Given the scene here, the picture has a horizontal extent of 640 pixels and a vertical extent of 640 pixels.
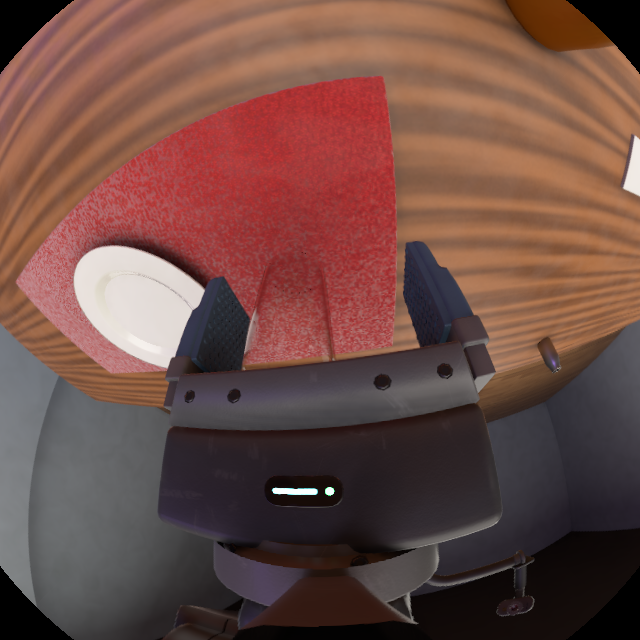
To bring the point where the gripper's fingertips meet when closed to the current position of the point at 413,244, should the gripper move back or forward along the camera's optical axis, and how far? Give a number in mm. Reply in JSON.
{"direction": "back", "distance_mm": 23}

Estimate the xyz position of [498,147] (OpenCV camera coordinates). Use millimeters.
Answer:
(162, -156, 138)

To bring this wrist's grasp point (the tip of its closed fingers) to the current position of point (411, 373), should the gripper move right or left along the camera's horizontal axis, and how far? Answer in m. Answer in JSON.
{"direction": "right", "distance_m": 0.026}

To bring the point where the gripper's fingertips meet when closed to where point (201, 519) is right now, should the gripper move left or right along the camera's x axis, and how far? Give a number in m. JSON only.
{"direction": "left", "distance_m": 0.030}

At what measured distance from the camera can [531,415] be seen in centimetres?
460.8

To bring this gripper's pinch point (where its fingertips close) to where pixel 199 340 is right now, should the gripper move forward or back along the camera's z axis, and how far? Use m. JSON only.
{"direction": "back", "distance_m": 0.035}

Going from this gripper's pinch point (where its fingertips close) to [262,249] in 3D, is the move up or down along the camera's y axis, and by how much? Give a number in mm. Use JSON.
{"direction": "up", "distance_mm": 49}

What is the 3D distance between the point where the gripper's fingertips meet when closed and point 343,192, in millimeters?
102

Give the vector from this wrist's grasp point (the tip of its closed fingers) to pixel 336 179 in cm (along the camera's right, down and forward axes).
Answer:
(1.5, -9.3, 4.3)

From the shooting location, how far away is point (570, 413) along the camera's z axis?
3.504 metres

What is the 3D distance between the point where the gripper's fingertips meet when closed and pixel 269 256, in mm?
119

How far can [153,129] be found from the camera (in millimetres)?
124

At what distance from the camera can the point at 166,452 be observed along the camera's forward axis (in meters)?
0.057

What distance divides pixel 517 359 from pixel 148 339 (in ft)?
2.559

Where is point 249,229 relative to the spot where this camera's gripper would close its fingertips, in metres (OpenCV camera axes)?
(-0.063, -0.063, 0.075)

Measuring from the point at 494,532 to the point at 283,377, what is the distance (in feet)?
23.679

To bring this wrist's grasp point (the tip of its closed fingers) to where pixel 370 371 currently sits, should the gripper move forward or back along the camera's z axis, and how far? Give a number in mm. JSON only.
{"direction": "back", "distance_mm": 66}

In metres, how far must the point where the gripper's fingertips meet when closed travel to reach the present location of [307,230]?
0.101

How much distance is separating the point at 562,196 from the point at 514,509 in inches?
286.68

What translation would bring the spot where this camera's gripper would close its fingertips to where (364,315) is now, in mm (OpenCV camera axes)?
(57, 14, 173)
